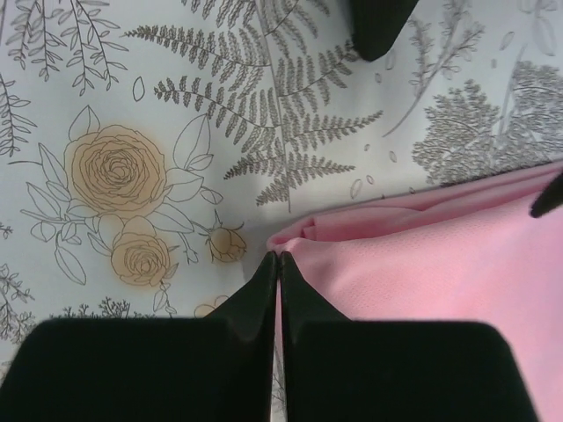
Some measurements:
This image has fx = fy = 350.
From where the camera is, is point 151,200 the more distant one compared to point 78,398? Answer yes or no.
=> Yes
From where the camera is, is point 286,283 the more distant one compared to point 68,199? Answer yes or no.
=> No
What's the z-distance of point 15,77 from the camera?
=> Roughly 12.9 cm.
